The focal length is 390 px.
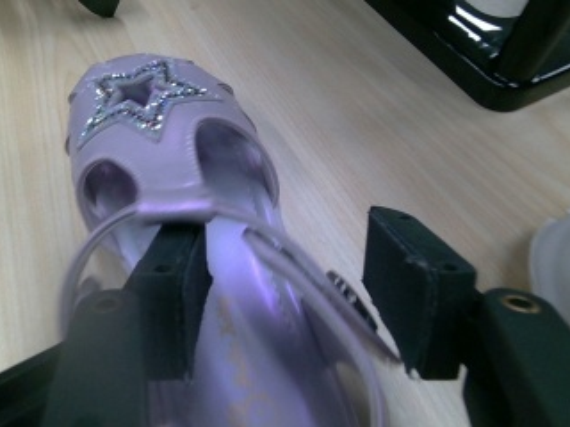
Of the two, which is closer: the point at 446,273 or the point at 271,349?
the point at 446,273

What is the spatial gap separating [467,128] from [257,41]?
11.4cm

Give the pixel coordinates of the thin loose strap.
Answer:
(303, 267)

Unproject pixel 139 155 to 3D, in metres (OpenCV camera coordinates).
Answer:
(-0.042, -0.017, 0.109)

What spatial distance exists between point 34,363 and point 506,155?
0.175m

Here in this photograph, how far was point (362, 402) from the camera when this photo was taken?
0.394 feet

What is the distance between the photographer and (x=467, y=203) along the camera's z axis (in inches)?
6.10

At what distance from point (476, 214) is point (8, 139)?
21.5 centimetres

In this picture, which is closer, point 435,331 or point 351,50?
point 435,331

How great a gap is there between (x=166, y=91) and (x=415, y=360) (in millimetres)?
107

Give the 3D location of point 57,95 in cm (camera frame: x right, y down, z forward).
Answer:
(-12.0, -6.3, 19.5)

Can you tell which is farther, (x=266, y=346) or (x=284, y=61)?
(x=284, y=61)

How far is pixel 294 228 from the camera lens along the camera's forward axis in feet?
0.497

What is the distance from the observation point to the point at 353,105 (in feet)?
0.598

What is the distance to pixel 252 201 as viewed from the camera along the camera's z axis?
0.453 feet

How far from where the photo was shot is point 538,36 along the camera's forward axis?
15.3cm

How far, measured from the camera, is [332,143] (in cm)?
17.2

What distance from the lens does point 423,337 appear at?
7.4 cm
